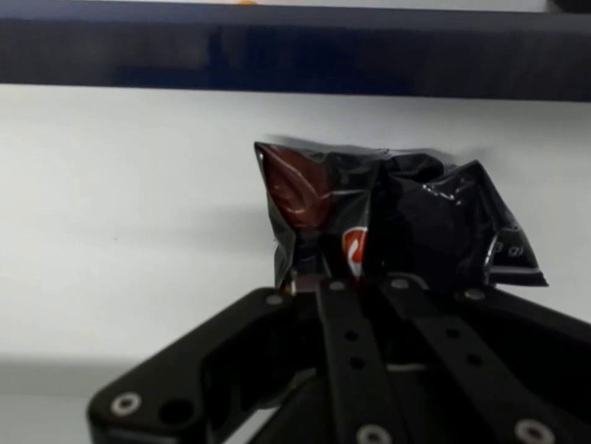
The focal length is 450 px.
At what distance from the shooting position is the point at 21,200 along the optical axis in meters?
0.225

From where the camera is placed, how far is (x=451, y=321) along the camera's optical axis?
105mm

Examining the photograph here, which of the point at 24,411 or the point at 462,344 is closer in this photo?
the point at 462,344

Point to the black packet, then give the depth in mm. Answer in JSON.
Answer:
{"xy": [423, 229], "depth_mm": 168}

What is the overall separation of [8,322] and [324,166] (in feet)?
0.866

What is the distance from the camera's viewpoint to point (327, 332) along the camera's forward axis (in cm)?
10.0

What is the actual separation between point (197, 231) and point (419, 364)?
0.160m

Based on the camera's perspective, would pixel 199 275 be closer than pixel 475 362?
No

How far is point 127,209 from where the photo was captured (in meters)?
0.228

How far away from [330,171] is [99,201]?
0.417 feet

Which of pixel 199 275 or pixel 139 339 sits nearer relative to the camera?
pixel 199 275

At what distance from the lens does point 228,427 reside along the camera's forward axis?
3.98 inches

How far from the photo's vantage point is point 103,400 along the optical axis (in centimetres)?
8.4

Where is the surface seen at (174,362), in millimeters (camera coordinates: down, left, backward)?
(30, 26, -95)

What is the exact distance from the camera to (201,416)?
0.281 feet

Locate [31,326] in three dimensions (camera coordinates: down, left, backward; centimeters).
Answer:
(7.3, 18.5, -30.3)

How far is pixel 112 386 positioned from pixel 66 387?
33.2 centimetres

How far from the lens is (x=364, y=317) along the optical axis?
108 mm
